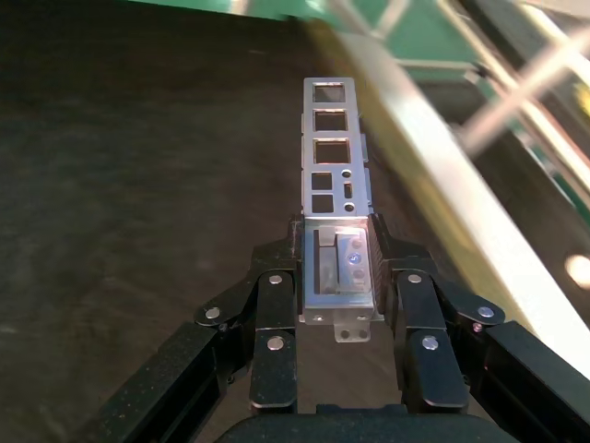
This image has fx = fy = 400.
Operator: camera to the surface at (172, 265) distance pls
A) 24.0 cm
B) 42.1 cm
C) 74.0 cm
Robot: A) 24.0 cm
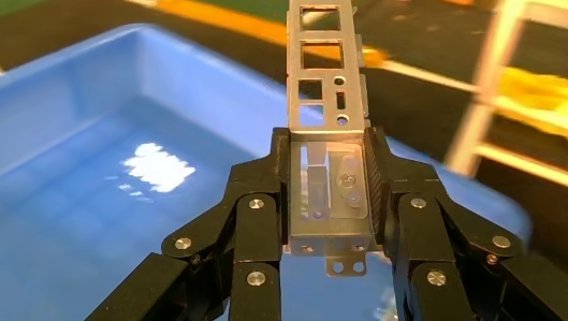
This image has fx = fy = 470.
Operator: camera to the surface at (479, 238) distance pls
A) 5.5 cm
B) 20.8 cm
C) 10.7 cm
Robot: C) 10.7 cm
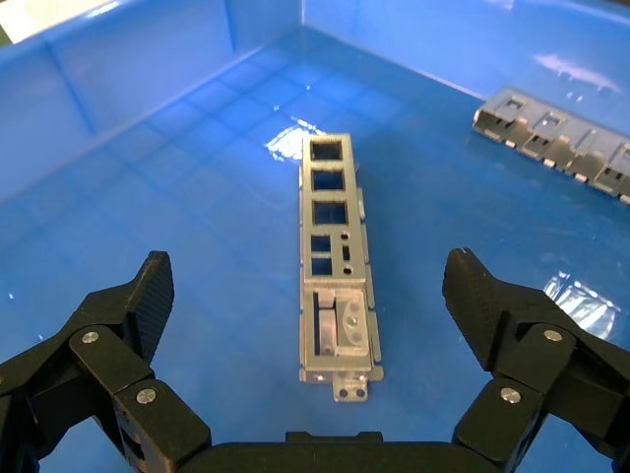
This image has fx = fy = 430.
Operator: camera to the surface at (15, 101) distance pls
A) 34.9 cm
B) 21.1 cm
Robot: B) 21.1 cm
